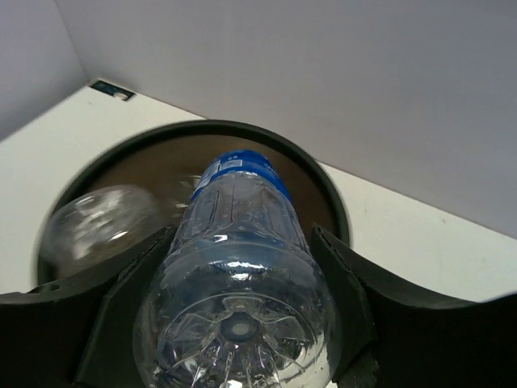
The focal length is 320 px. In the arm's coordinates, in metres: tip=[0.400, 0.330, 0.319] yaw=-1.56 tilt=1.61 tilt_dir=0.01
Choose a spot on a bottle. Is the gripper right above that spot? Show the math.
Bottle: at (237, 313)
Where the gripper would land: (241, 378)
Gap right in the picture ≈ -0.002 m
Gap up in the picture ≈ -0.048 m, after correcting for the viewing angle (in raw pixels, the point is above the landing spot)
Picture right, in the arm's axes = (cos(yaw), sin(yaw)) = (cos(-1.56), sin(-1.56)) = (0.011, -1.000)
Picture up, in the arm's axes = (-sin(yaw), cos(yaw)) = (1.000, 0.011)
Move = gap right × picture right + gap up × picture up = -0.002 × (0.011, -1.000) + (-0.048) × (1.000, 0.011) = (-0.048, 0.001) m
Target = tip + move = (0.400, 0.330) + (-0.048, 0.001) = (0.352, 0.331) m
Length of the move = √((-0.048)² + 0.001²) = 0.048 m
Lined up (within 0.02 m)? 0.048 ≥ 0.02, so no
